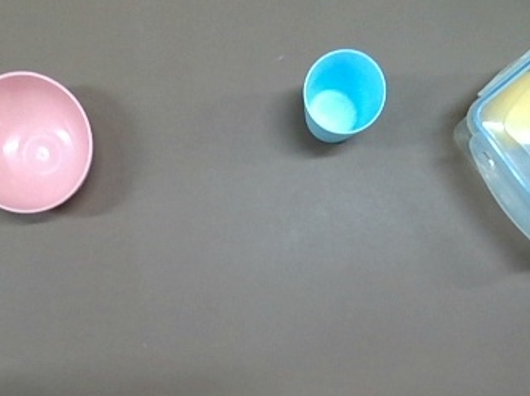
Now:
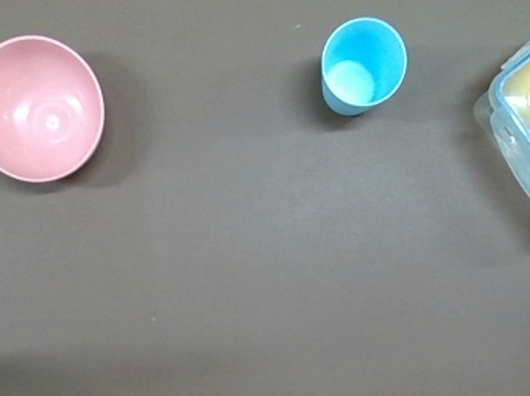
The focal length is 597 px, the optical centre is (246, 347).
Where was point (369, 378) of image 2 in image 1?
out of view
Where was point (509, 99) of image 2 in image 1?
[486, 124]
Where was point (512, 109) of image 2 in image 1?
[489, 134]
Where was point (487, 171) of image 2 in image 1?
[469, 193]
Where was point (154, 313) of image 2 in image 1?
[145, 339]
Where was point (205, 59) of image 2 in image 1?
[190, 90]
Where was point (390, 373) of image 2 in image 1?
[380, 394]
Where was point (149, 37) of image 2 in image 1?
[136, 70]
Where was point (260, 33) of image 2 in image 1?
[244, 64]
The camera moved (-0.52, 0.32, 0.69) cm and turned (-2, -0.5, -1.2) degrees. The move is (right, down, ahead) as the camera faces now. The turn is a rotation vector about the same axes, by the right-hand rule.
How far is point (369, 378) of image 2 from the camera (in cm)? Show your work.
Match in image 1: out of view, so can't triangulate
Depth by eye ~ 65.4 cm
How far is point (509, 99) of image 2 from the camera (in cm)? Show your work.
Match in image 1: (486, 124)
Lens distortion: small
Without the rotation = (486, 124) rotated by (2, 0.5, 1.2) degrees = (500, 104)
Shift in x = 500 - 509 = -9 px, too small to triangulate
Depth by eye ~ 54.8 cm
